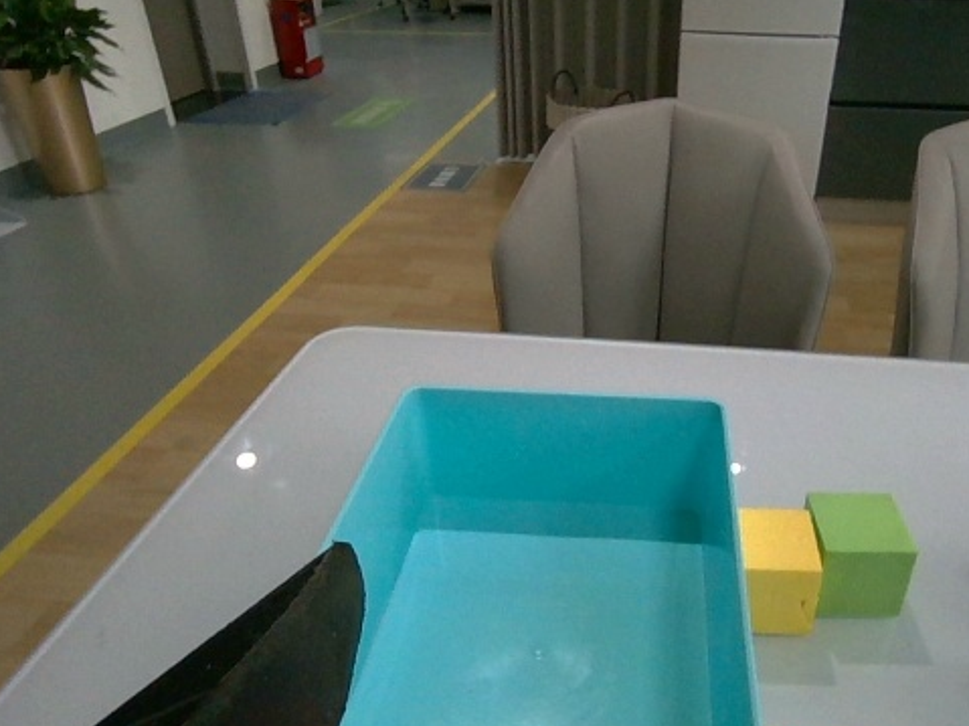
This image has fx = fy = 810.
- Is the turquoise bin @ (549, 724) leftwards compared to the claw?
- Yes
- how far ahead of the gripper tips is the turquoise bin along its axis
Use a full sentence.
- Depth-wise, along the approach, the turquoise bin lies in front of the fingers by 9.6 inches.
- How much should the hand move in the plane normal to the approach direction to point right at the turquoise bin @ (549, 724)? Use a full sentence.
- The sideways and vertical offset from the gripper's axis to the turquoise bin @ (549, 724) is 1.6 inches left and 13.1 inches down.
